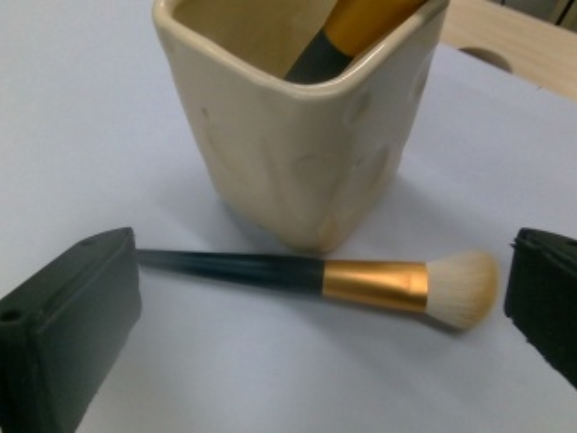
Give an estimate of the overall length of the gold ferrule at column 386, row 284.
0.045 m
With the gripper opened to 0.03 m, will the gold ferrule at column 386, row 284 fit between the fingers?
yes
Camera-to-brush at column 444, row 287 range?
0.169 m
Depth-wise, which is further back, the cup at column 302, row 143 or the gold ferrule at column 386, row 284?
the gold ferrule
